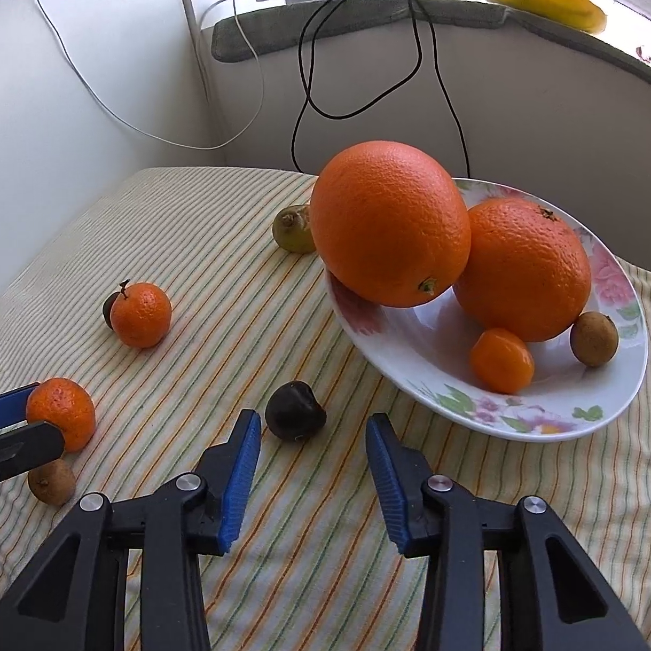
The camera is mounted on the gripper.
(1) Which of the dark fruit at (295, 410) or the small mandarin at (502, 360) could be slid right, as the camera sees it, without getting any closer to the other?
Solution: the small mandarin
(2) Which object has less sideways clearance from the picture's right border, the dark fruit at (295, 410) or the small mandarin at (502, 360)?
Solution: the small mandarin
